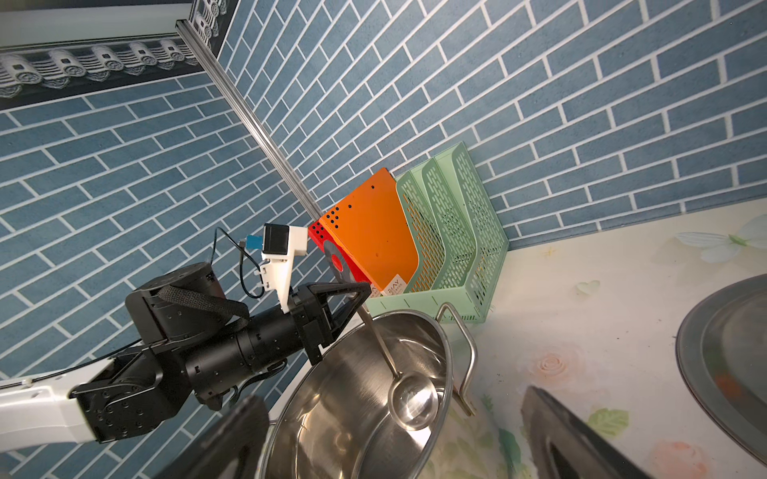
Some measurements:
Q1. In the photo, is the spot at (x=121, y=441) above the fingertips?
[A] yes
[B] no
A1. [B]

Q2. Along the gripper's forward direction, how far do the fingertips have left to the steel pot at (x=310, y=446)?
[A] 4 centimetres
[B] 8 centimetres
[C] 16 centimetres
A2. [C]

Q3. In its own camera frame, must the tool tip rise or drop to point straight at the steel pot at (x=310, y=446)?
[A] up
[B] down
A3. [B]

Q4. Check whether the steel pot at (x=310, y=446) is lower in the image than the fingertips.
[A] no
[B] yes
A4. [B]

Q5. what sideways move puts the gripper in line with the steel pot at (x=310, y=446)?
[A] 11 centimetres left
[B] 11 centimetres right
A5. [A]

